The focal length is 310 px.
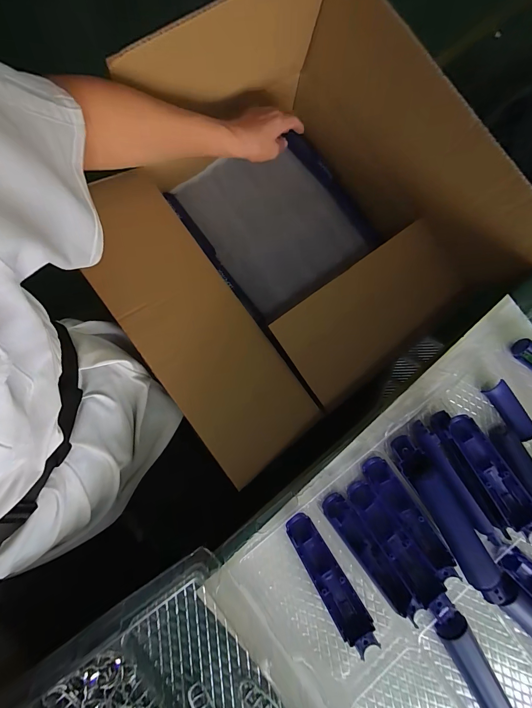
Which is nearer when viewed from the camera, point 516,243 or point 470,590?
point 470,590

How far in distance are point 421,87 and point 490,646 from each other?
763 millimetres

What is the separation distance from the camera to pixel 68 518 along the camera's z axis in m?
0.36

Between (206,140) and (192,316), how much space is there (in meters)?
0.26

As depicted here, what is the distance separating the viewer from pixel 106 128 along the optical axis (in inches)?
13.55

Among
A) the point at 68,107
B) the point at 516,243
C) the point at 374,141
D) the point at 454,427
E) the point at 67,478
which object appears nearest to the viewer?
the point at 68,107

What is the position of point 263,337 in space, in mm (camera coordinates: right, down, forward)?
(-4, -29, 526)

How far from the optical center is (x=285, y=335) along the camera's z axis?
1.681 feet

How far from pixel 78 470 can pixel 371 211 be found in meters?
0.73

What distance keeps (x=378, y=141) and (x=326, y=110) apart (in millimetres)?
125

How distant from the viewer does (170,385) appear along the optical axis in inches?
18.21

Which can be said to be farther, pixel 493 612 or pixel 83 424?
pixel 493 612

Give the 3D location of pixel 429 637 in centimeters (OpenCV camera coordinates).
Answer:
(20.6, 35.7, 38.5)

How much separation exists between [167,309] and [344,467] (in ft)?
1.15

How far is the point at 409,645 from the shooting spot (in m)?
0.37

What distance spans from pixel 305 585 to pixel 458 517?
20.2cm

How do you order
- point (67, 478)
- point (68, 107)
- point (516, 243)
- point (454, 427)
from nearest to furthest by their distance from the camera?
1. point (68, 107)
2. point (67, 478)
3. point (454, 427)
4. point (516, 243)

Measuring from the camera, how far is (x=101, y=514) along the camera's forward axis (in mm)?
428

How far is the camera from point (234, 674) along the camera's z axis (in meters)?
0.34

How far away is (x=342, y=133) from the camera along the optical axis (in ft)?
2.03

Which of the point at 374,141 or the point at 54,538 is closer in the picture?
the point at 54,538

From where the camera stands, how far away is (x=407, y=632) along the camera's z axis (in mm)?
379

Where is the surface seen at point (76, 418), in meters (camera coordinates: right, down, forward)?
(-0.216, 0.074, 0.348)
